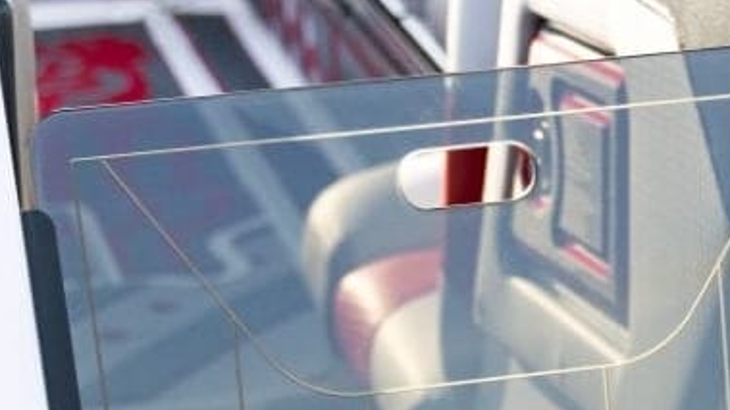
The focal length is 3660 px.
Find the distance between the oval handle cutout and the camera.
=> 2.30 m.
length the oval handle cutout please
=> 0.09 m.
